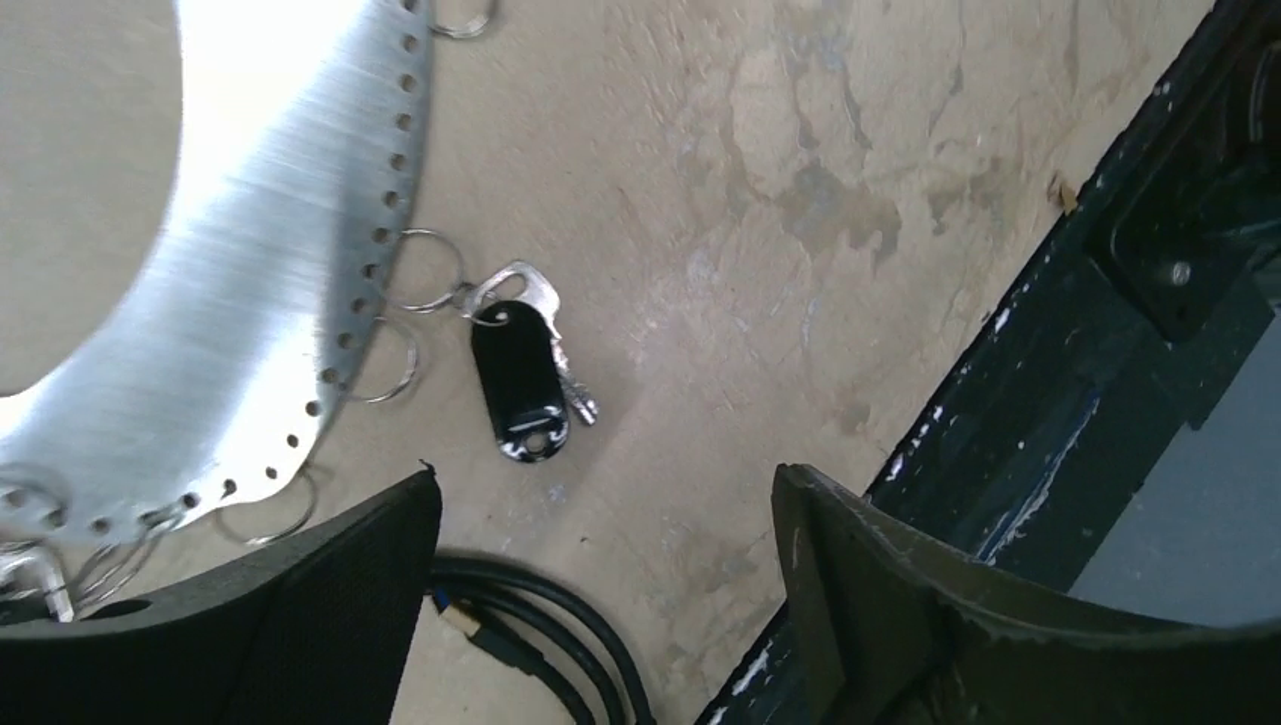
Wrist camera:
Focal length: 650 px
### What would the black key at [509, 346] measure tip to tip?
0.047 m

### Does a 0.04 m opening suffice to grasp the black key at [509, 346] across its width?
yes

